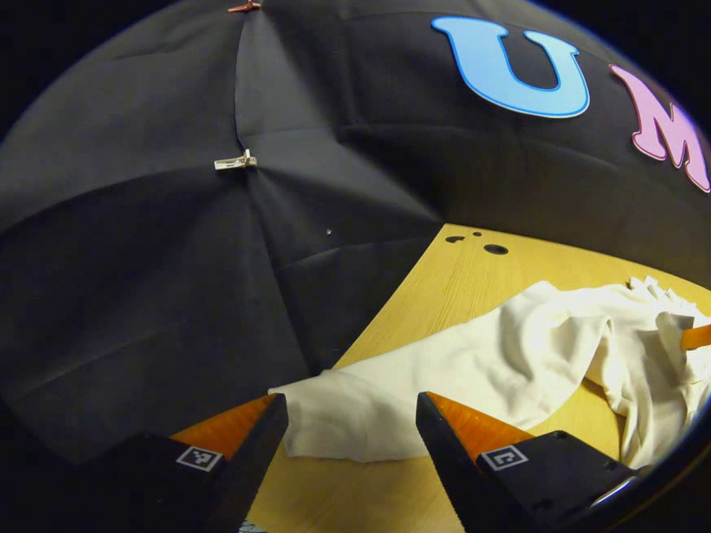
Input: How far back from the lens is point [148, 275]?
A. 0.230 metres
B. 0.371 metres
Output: B. 0.371 metres
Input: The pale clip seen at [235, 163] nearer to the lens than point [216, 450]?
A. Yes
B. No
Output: B. No
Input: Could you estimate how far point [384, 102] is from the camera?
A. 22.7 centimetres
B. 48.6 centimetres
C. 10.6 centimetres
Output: B. 48.6 centimetres
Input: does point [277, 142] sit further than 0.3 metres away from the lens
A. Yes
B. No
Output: A. Yes
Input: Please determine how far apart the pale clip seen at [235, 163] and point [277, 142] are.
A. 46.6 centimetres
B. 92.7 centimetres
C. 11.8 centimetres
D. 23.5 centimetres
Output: C. 11.8 centimetres
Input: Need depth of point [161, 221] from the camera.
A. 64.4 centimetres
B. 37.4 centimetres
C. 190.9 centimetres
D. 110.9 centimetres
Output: B. 37.4 centimetres
